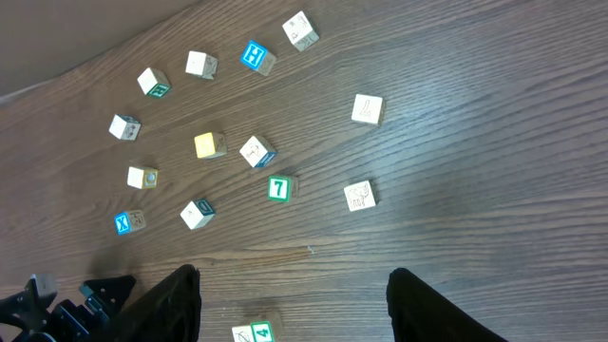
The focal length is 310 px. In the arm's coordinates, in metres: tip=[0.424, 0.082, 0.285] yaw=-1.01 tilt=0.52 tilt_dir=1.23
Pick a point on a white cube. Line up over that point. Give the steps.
White cube: pixel (298, 28)
Going straight down, the gripper lands at: (384, 193)
Offset right in the picture: about -0.101 m
Offset up in the picture: about 0.198 m
Picture right, in the arm's axes = (cos(yaw), sin(yaw)) = (cos(-1.01), sin(-1.01)) = (0.532, -0.847)
Picture up, in the arm's axes = (-sin(yaw), cos(yaw)) = (0.847, 0.532)
Move = offset right * picture right + offset up * picture up = -0.101 * (0.532, -0.847) + 0.198 * (0.847, 0.532) = (0.114, 0.191) m
New position = tip + move = (0.424, 0.082) + (0.114, 0.191) = (0.538, 0.273) m
Length of the move = sqrt(0.114^2 + 0.191^2) = 0.222 m
Lined up to begin with (within 0.02 m)? 0.222 >= 0.02, so no
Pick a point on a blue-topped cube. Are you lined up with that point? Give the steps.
Blue-topped cube: pixel (258, 58)
Going straight down, the gripper lands at: (384, 193)
Offset right in the picture: about -0.155 m
Offset up in the picture: about 0.168 m
Picture right, in the arm's axes = (cos(yaw), sin(yaw)) = (cos(-1.01), sin(-1.01)) = (0.532, -0.847)
Picture up, in the arm's axes = (-sin(yaw), cos(yaw)) = (0.847, 0.532)
Move = offset right * picture right + offset up * picture up = -0.155 * (0.532, -0.847) + 0.168 * (0.847, 0.532) = (0.060, 0.221) m
New position = tip + move = (0.424, 0.082) + (0.060, 0.221) = (0.484, 0.303) m
Length of the move = sqrt(0.060^2 + 0.221^2) = 0.229 m
Lined up (within 0.02 m)? 0.229 >= 0.02, so no
